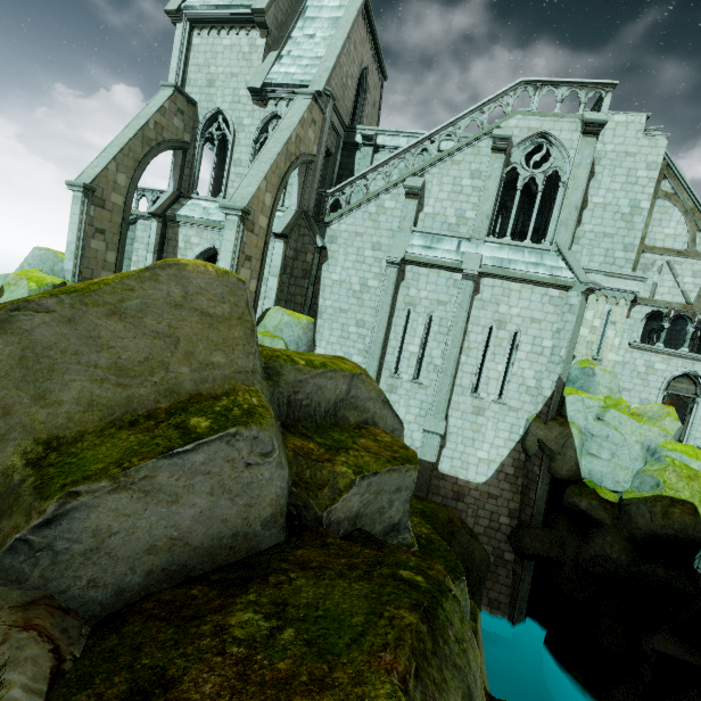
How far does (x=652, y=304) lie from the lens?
1690 centimetres

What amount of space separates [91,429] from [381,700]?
12.8 feet

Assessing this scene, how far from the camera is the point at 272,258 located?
16.4m

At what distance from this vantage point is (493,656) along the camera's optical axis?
1457 centimetres

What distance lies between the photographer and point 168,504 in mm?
3824

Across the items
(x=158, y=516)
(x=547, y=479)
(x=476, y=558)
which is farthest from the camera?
(x=547, y=479)

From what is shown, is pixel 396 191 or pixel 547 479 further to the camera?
pixel 396 191

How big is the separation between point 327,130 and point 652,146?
47.8 ft

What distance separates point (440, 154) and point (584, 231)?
25.2ft

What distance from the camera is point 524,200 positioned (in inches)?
816

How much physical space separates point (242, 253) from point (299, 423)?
8320mm

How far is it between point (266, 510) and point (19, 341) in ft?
11.4

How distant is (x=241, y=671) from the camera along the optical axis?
244cm

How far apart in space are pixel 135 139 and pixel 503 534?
22.5m

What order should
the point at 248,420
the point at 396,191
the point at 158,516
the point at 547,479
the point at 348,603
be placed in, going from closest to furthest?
the point at 348,603 → the point at 158,516 → the point at 248,420 → the point at 547,479 → the point at 396,191

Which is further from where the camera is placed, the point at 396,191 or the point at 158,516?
the point at 396,191

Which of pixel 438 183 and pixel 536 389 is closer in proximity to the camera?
pixel 536 389

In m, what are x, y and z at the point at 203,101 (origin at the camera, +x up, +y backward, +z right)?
(12.44, -18.11, -7.38)

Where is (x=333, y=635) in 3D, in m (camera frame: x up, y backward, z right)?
(-2.18, -2.80, -0.13)

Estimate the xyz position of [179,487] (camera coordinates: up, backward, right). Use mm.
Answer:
(-1470, -3907, -1838)

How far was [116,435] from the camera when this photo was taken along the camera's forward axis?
13.7ft

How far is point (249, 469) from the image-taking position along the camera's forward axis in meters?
4.47

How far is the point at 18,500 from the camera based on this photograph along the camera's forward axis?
333 cm
